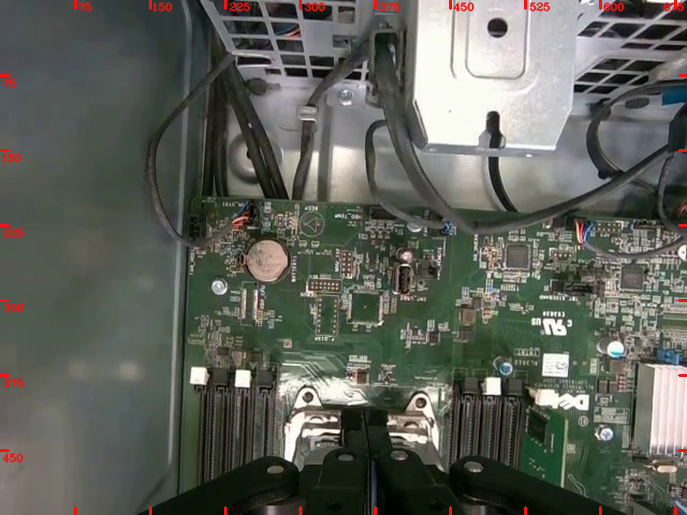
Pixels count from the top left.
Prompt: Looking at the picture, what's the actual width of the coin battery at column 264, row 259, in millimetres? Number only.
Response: 20

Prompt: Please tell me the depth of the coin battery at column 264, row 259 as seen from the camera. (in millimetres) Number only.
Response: 204

